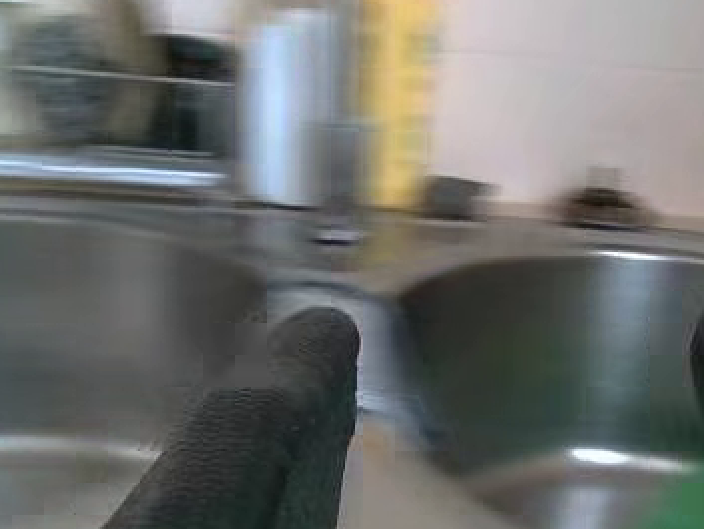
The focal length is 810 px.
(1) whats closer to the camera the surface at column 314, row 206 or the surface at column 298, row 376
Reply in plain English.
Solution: The surface at column 298, row 376 is nearer.
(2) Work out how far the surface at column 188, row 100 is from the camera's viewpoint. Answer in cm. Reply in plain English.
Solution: About 56.1 cm.
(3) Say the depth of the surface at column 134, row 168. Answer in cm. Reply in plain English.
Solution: 56.1 cm or so.
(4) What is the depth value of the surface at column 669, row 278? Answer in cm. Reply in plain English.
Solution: The camera is 54.6 cm from the surface at column 669, row 278.
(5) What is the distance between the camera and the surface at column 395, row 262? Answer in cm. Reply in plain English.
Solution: 50.5 cm, roughly.
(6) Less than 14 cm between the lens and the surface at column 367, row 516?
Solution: Nope
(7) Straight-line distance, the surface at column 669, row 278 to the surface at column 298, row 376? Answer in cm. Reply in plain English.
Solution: Roughly 52.1 cm in a straight line.
